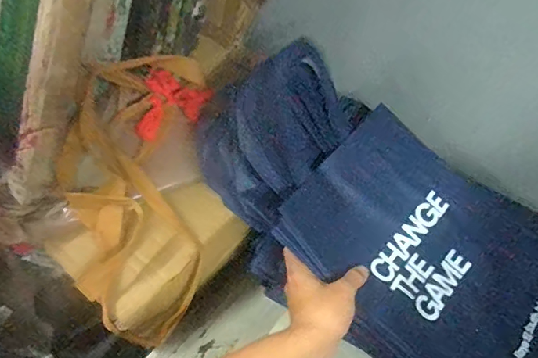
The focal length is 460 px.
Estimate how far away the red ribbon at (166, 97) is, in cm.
62.4
